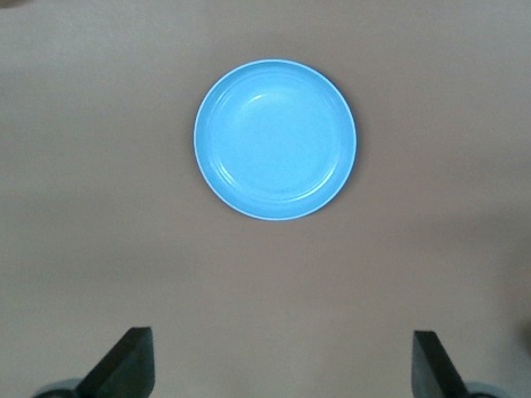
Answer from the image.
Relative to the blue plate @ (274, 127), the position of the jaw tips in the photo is lower.
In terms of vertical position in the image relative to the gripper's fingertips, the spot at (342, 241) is further up.
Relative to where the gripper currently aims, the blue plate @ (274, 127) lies 3.8cm to the left and 8.1cm up.
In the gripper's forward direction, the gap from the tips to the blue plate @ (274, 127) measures 39.7cm.
